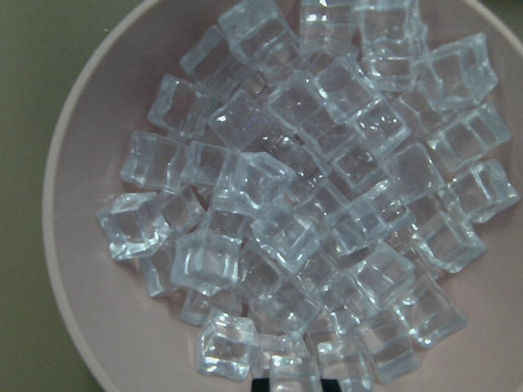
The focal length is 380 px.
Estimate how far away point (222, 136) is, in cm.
17.9
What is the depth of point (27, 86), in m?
0.235
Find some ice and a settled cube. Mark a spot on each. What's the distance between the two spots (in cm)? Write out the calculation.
Ice: pixel (227, 336), depth: about 16.7 cm
Settled cube: pixel (157, 158), depth: about 17.6 cm
Gap across the image: about 8.6 cm
Depth gap = 17.6 - 16.7 = 0.9 cm
Straight-line distance = sqrt(gap across the image^2 + depth gap^2) = sqrt(8.6^2 + 0.9^2) = 8.6 cm
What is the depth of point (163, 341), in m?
0.167
